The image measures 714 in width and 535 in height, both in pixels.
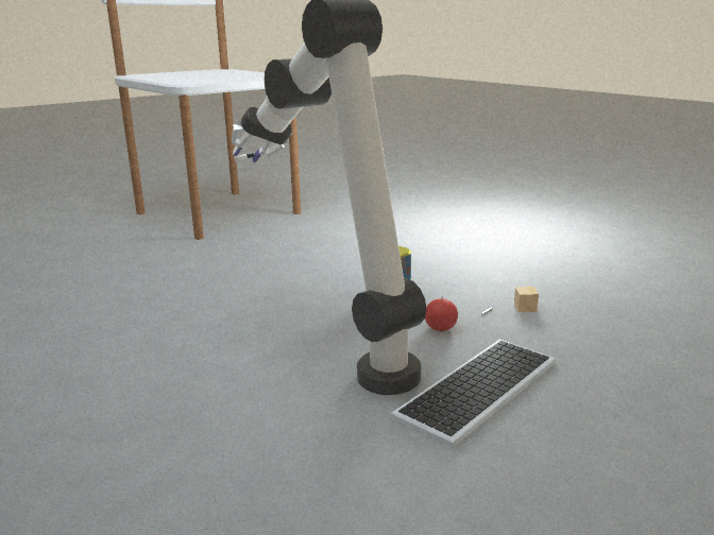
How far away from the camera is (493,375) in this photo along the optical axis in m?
1.232

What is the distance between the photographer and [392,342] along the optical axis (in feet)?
3.910

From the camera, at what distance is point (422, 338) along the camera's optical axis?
4.639 ft

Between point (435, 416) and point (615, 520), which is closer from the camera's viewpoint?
point (615, 520)

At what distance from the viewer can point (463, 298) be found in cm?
160.3

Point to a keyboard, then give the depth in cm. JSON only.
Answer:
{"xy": [473, 392], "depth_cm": 117.8}

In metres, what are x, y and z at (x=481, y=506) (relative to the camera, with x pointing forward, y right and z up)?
(0.926, 0.178, -0.341)

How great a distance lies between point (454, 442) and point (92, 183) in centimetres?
218.6

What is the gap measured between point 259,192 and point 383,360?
1.510 m

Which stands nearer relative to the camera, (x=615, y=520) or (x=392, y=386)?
(x=615, y=520)

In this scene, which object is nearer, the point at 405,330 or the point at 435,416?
the point at 435,416

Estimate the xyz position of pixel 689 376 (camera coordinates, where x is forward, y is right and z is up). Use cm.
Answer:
(123.7, 64.4, -21.2)

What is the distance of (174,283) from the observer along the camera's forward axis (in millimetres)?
1727

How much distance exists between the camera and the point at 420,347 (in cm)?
137.4

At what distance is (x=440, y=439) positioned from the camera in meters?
1.065

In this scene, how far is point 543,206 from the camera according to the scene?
92.80 inches

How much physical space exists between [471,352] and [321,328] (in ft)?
1.113

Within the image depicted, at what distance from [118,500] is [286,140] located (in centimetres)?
78.5

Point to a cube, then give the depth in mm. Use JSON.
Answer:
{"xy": [526, 299], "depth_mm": 1513}
